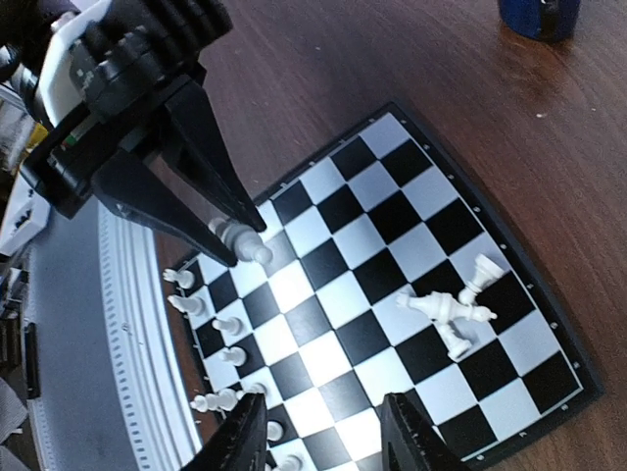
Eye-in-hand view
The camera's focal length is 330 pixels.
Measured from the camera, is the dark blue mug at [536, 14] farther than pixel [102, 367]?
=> no
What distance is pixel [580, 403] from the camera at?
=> 14.6 cm
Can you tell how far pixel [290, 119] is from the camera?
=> 33.2 cm
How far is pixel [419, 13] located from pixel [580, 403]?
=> 38.7 cm
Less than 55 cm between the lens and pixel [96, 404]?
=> yes
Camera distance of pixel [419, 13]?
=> 30.1 cm
